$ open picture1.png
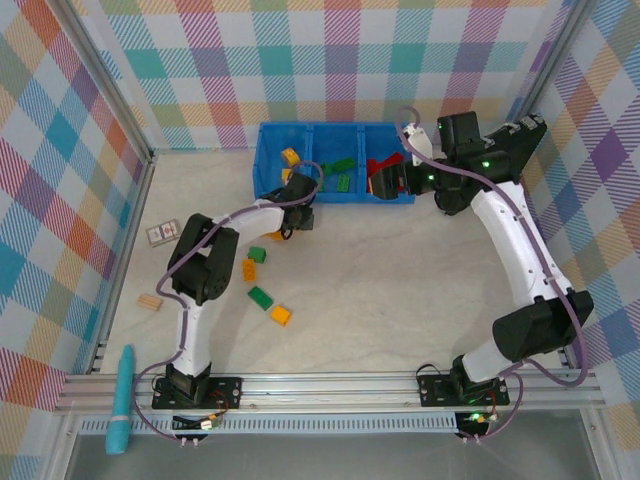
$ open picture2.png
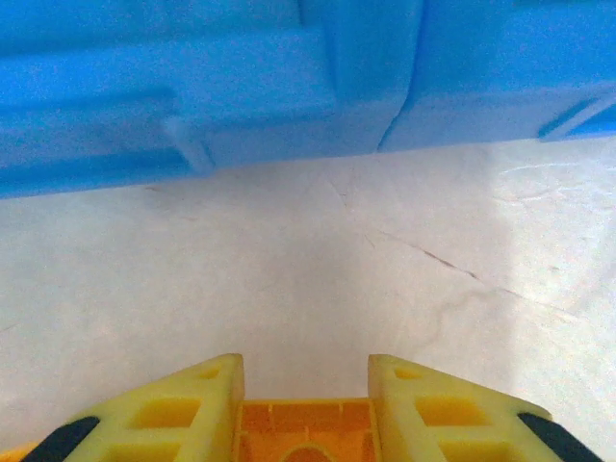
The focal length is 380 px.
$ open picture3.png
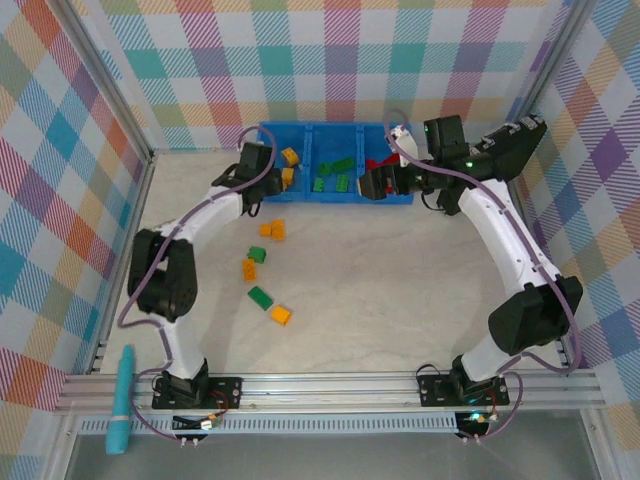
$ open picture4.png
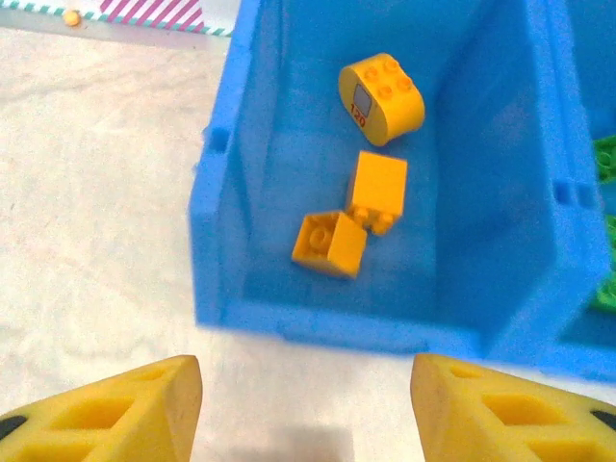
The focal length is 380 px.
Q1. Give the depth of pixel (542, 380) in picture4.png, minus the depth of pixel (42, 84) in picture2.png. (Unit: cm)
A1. 17.4 centimetres

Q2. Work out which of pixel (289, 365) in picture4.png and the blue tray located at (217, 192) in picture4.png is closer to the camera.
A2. the blue tray located at (217, 192) in picture4.png

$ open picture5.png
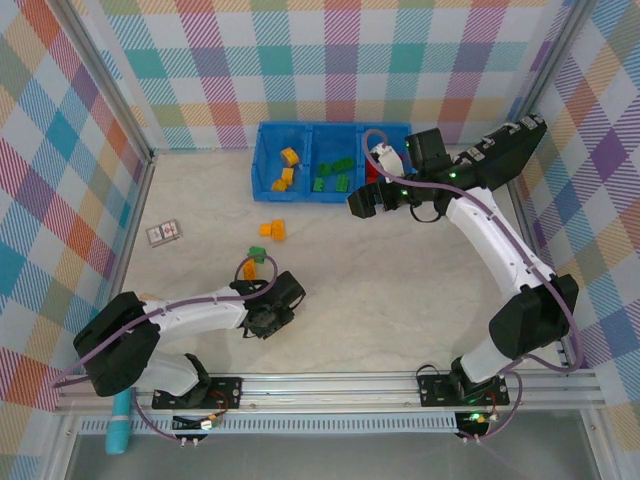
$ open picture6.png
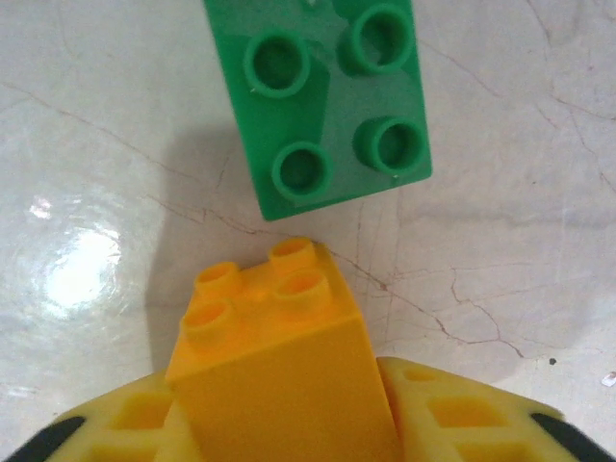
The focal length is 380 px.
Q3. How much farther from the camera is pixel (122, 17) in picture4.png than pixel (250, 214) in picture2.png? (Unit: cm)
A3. 20.7 centimetres

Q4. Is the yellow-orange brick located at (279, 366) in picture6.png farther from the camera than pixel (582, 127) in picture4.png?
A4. no

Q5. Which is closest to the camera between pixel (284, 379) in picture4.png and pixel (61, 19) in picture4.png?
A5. pixel (284, 379) in picture4.png

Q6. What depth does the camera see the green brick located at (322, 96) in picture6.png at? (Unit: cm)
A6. 5.8 centimetres

